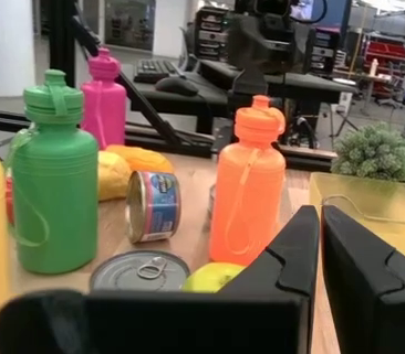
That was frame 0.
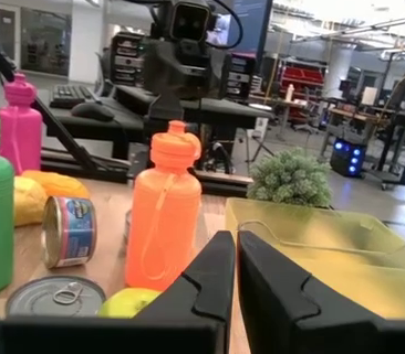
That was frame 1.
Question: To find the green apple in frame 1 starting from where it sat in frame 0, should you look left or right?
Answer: Left

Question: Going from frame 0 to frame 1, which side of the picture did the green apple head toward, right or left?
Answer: Left

